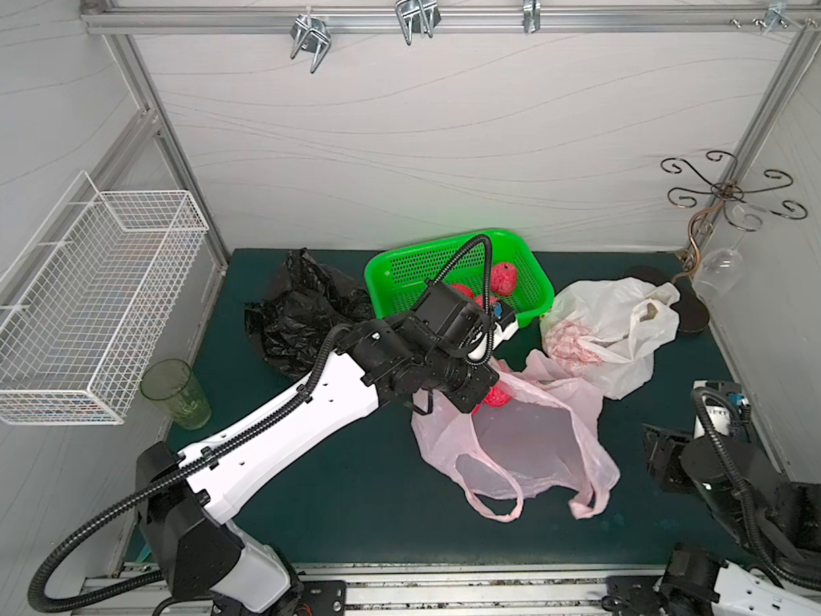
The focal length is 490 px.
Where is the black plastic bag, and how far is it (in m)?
(293, 322), 0.977 m
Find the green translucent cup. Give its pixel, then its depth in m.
(170, 380), 0.855 m
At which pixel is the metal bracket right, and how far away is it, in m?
(777, 14), 0.783 m
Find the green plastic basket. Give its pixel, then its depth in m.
(400, 276), 1.158 m
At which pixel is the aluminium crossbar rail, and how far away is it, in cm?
(784, 17), 76.8 cm
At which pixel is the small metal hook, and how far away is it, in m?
(532, 20), 0.803 m
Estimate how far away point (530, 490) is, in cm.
79.2
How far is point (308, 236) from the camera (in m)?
1.224
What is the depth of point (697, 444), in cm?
50.9
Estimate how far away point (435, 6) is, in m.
0.781
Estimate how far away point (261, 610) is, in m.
0.621
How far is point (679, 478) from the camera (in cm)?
59.4
